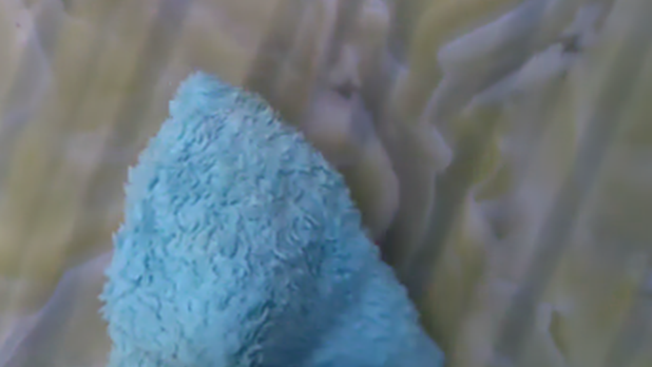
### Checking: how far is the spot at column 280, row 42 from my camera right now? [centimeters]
30.5

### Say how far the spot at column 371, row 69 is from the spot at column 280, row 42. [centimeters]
3.4

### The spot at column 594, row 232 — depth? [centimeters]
32.3

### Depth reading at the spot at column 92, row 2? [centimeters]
29.7

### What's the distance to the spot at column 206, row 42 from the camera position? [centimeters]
30.2

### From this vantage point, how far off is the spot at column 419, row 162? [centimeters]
31.5

